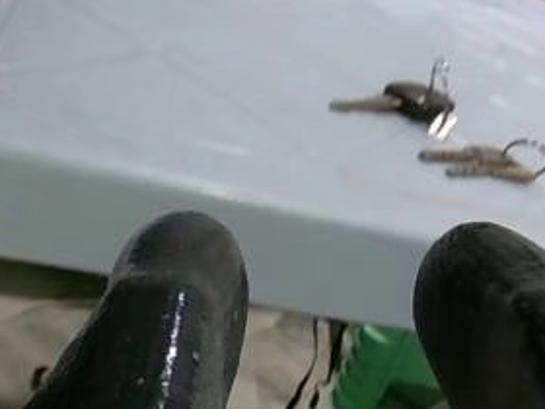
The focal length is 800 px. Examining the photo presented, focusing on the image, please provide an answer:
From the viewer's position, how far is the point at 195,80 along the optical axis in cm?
37.6

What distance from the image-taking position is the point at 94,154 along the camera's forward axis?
273 mm

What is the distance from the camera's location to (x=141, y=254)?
9.0cm

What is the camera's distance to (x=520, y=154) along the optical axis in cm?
41.7

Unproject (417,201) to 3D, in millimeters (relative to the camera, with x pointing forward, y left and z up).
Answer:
(324, -59, 2)

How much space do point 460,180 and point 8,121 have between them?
198 mm

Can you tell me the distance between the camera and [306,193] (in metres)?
0.296

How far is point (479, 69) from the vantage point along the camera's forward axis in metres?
0.577

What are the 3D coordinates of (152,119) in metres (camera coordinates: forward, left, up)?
(0.319, 0.048, 0.034)

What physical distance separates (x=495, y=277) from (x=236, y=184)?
205 millimetres

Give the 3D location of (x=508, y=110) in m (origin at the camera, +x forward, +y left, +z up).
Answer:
(0.490, -0.147, 0.059)

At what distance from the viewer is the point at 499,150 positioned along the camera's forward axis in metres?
0.405

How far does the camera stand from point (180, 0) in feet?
1.646

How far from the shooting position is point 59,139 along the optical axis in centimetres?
27.6

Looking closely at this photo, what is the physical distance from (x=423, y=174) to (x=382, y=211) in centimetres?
6.0

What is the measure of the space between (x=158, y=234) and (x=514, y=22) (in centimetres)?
77.4
